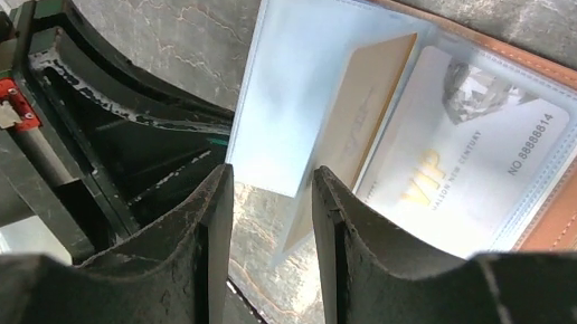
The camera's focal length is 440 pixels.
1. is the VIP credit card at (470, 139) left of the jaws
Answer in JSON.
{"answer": false}
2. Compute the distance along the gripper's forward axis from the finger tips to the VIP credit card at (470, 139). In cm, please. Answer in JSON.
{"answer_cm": 1.5}
